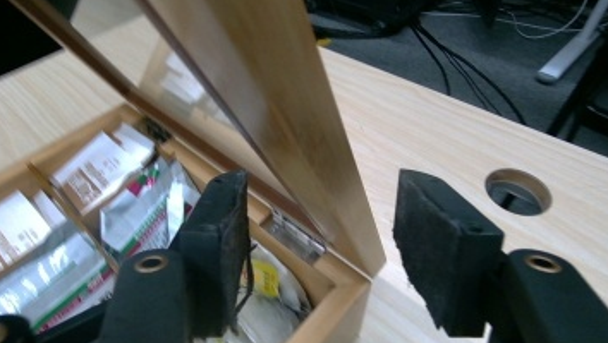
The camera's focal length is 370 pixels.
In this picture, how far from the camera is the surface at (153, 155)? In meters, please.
0.254 m
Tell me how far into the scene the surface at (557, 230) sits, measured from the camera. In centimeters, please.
28.6 cm
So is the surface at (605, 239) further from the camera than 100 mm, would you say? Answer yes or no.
yes
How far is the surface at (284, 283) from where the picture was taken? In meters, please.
0.204 m
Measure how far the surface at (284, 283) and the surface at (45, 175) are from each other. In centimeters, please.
18.3 cm
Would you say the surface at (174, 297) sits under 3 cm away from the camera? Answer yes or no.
no
